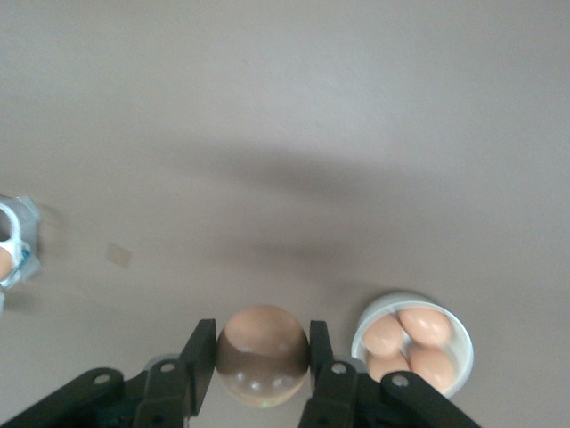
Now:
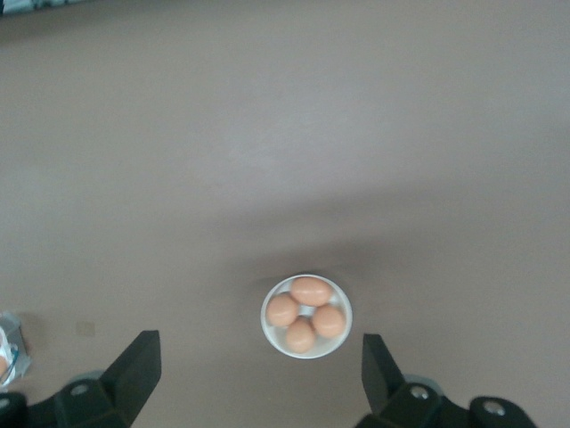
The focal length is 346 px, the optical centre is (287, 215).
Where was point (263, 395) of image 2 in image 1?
[303, 405]
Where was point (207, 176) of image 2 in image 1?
[354, 123]
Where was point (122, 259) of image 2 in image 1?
[198, 188]
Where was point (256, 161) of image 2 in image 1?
[428, 131]
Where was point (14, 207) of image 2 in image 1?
[78, 65]
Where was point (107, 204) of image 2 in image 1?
[205, 109]
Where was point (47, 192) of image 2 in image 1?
[130, 61]
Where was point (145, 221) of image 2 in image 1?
[247, 151]
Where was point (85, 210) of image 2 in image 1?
[171, 106]
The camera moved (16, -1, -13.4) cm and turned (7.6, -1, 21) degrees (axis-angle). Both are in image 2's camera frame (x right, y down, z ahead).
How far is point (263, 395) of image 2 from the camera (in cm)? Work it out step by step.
Match in image 1: (303, 405)
Lens distortion: small
Corrected for the turn = (303, 405) rotated by (-7.6, 1, -21) degrees = (392, 448)
Shift in x = 392 − 263 = 129 px
Pixels from centre = 392 − 287 = 105 px
Depth = (focal length × move right − pixels from centre × move ahead) / shift = (346 × 16 − 105 × (-13.4)) / 129 = (5536 − (-1407)) / 129 = 6943 / 129 = 53.8 cm
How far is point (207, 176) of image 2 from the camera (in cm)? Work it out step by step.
Match in image 1: (354, 123)
Lens distortion: small
Corrected for the turn = (354, 123) rotated by (-7.6, 1, -21) degrees = (330, 151)
Shift in x = 330 − 207 = 123 px
Pixels from centre = 330 − 287 = 43 px
Depth = (focal length × move right − pixels from centre × move ahead) / shift = (346 × 16 − 43 × (-13.4)) / 123 = (5536 − (-576.2)) / 123 = 6112.2 / 123 = 49.7 cm
